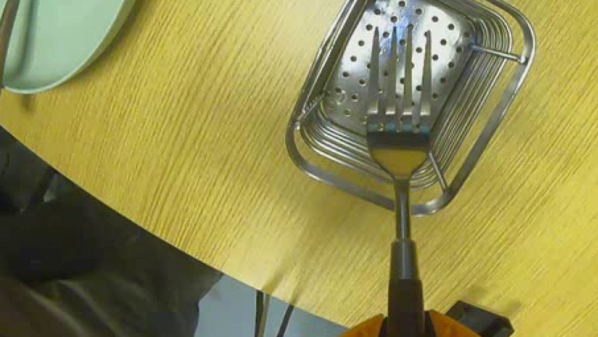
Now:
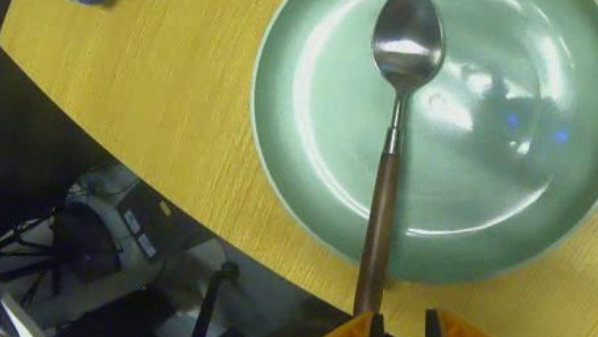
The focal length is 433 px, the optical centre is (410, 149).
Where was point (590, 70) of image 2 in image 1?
out of view
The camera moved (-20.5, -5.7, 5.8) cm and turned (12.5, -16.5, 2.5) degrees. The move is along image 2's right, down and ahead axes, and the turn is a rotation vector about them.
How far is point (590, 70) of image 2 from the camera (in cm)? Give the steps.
Same point in image 1: out of view, so can't triangulate
Estimated depth: about 21.5 cm
